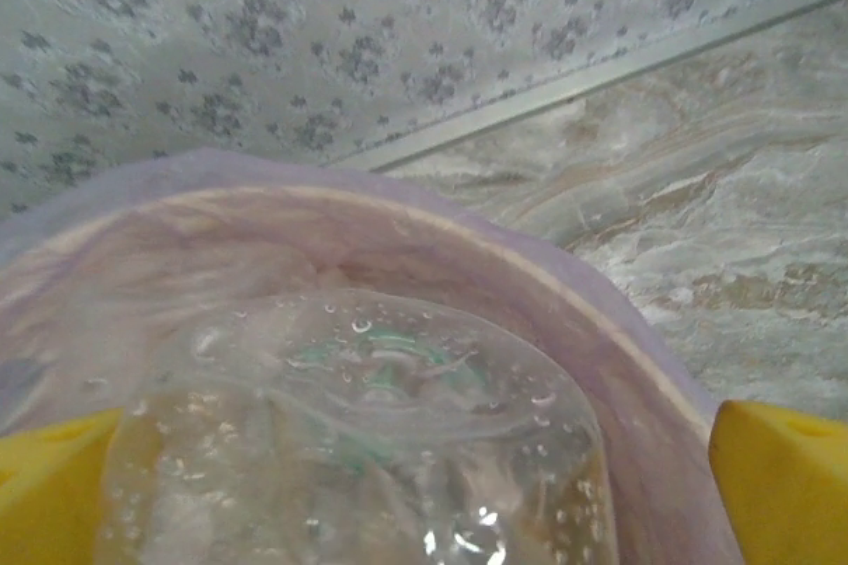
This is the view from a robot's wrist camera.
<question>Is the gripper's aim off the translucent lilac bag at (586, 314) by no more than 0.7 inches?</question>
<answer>no</answer>
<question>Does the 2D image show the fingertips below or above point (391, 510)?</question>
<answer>above</answer>
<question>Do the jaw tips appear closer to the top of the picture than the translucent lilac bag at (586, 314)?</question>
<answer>no</answer>
